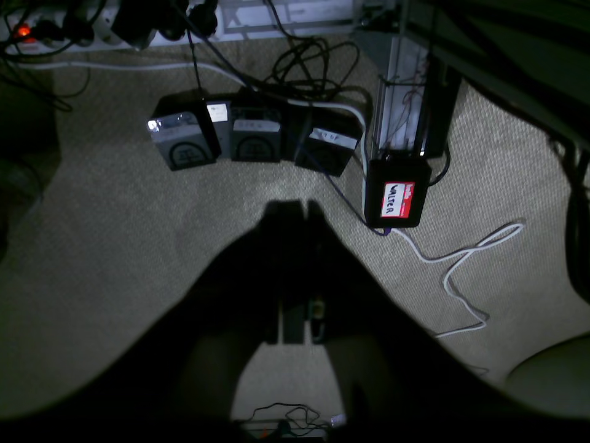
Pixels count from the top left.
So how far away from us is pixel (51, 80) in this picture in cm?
47.0 cm.

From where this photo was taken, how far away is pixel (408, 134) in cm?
46.7 cm.

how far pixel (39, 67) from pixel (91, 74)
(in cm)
6.8 cm.

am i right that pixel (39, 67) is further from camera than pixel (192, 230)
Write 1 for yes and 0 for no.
0

